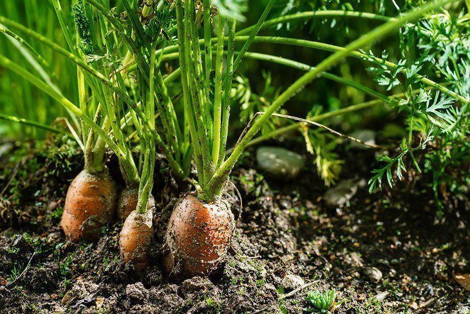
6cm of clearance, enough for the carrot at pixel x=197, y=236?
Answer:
Yes.
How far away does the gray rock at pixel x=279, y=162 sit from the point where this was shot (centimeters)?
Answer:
Estimated at 56.8cm.
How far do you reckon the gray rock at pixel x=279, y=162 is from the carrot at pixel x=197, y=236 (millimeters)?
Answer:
approx 158mm
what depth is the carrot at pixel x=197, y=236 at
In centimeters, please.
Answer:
About 42.9cm from the camera.
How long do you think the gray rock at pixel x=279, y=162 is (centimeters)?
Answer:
About 3.9cm, I think.
